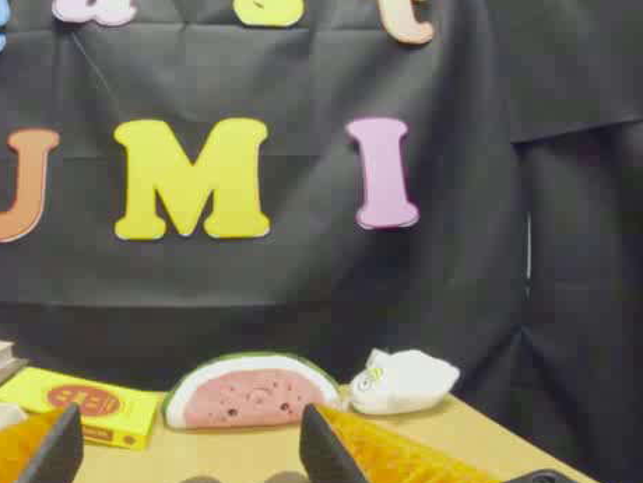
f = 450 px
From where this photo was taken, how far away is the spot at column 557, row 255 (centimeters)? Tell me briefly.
Close to 111.2 cm.

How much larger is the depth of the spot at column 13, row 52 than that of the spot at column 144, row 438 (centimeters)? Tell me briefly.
It's 30.8 cm farther away.

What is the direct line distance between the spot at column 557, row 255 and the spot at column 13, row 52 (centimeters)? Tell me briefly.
160.2 cm

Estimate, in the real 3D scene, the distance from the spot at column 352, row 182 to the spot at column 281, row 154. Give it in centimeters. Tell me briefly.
approx 19.2 cm

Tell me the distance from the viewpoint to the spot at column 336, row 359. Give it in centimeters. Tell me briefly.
It's 109.0 cm away.

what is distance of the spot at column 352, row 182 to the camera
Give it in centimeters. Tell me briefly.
It's about 110.4 cm away.

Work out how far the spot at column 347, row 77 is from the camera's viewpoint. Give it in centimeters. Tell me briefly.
Maybe 111.2 cm.

